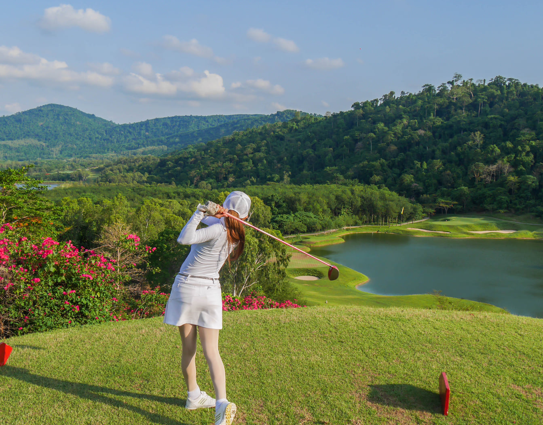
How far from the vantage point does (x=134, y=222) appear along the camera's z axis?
34.7m

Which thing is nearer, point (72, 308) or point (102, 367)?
point (102, 367)

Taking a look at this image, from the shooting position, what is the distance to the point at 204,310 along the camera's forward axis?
12.3 ft

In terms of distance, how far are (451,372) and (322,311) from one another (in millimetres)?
3063

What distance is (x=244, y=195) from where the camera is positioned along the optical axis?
13.0ft

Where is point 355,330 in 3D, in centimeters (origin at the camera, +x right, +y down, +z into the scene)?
(141, 199, 641)

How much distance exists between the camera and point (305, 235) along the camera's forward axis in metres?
62.4

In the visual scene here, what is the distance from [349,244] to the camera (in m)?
55.5

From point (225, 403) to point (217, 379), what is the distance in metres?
0.23

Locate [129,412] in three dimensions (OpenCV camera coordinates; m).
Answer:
(-1.45, 2.05, 3.97)

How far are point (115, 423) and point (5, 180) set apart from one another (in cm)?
2056

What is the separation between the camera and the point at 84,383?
458cm

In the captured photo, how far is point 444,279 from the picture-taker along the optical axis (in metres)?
34.1

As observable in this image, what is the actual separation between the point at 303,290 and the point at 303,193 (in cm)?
5167

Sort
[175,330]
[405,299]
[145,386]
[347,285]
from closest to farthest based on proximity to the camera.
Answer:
[145,386] < [175,330] < [405,299] < [347,285]

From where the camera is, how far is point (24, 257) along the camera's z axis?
721 centimetres

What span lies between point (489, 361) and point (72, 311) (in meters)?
6.89

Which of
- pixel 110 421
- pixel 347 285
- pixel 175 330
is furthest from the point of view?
pixel 347 285

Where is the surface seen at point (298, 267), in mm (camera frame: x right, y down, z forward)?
(2769, 5641, 39749)

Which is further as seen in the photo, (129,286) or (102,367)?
(129,286)

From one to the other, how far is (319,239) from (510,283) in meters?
29.1

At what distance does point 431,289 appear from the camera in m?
30.9

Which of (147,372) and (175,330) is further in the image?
(175,330)
